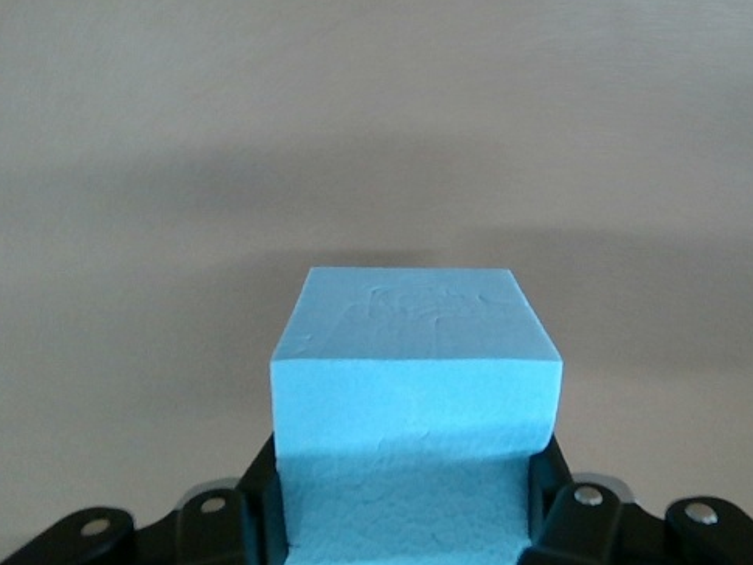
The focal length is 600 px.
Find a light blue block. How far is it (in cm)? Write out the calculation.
Position in the image: (416, 374)
Edge pixels: (275, 429), (551, 429)
Size in the image = 551 − 275 = 276 px
Actual size ≈ 5.7 cm
Distance = focal length × actual size ÷ size in the image = 600 × 5.7 ÷ 276 = 12.4 cm
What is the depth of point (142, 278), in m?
0.26
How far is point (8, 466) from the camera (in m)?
0.28
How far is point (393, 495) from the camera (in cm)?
12.5
